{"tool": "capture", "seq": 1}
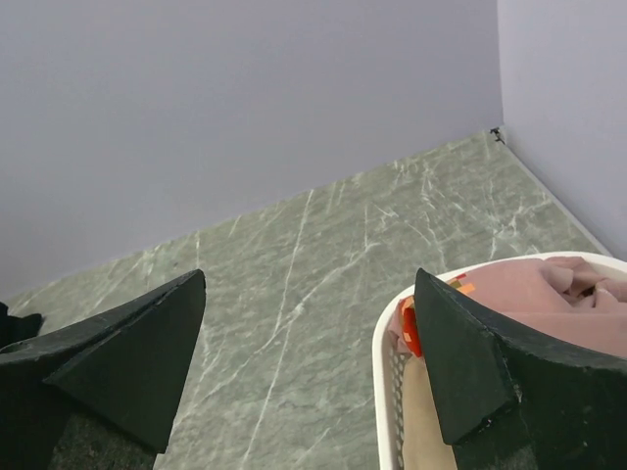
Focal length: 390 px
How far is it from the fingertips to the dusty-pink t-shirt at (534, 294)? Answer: 0.178 m.
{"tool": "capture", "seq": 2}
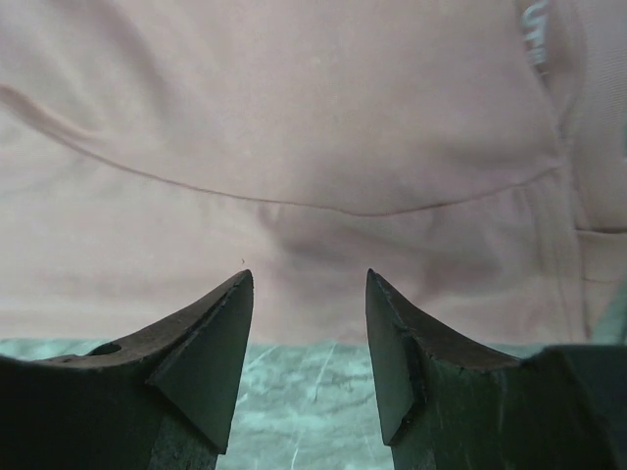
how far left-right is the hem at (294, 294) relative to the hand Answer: Left 0.008 m.
